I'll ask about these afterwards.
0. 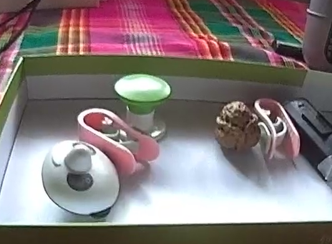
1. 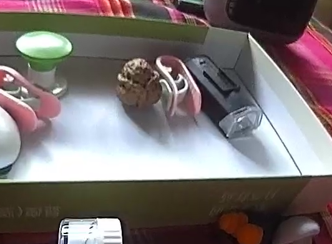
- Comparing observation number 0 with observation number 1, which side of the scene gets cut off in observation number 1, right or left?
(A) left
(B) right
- (A)
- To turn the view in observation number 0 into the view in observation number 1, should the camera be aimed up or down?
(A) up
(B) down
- (B)
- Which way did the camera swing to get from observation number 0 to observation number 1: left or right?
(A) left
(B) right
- (B)
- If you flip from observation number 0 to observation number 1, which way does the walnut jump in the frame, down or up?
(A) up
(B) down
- (A)
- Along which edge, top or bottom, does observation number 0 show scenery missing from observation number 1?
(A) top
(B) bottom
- (A)
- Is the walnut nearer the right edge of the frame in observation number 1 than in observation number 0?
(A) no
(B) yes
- (A)
